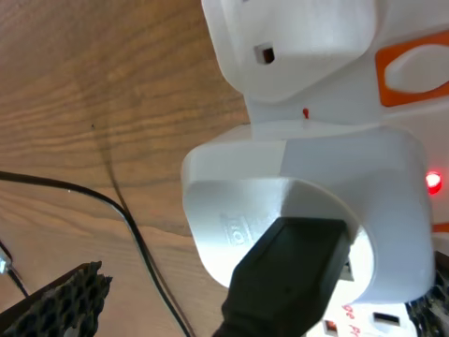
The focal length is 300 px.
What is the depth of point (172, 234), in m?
0.201
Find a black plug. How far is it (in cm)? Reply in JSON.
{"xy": [290, 271], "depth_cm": 5.2}
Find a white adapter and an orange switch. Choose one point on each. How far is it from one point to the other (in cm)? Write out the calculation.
White adapter: at (319, 187), depth ≈ 6.5 cm
Orange switch: at (421, 68), depth ≈ 7.7 cm
Gap across the image ≈ 4.1 cm
Depth gap = 7.7 - 6.5 = 1.2 cm
Total distance = √(gap across the image² + depth gap²) = √(4.1² + 1.2²) = 4.3 cm
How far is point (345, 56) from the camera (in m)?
0.080
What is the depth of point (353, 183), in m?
0.063
